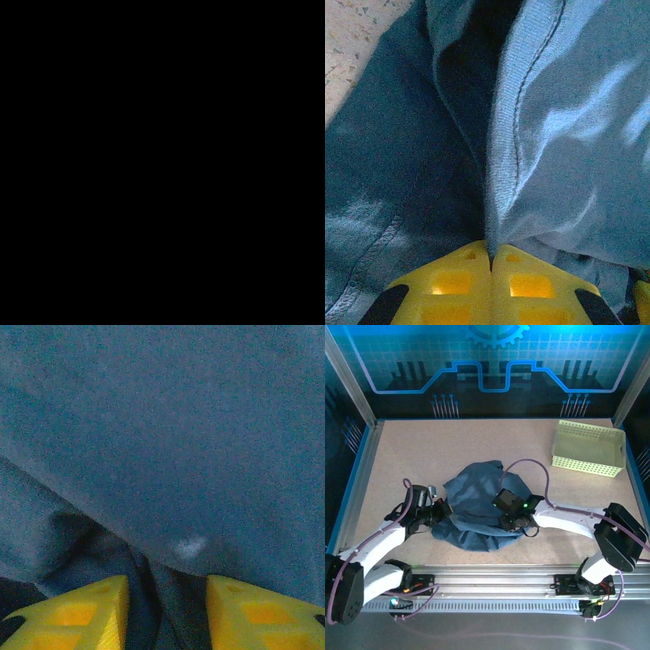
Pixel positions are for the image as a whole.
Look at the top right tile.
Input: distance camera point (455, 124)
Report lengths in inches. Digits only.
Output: 5.5
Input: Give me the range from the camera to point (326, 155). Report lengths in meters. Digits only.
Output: 0.105
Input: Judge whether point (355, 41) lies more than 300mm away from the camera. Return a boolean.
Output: False
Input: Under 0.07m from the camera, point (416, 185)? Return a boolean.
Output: False
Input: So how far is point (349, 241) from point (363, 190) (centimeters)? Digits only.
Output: 2.2
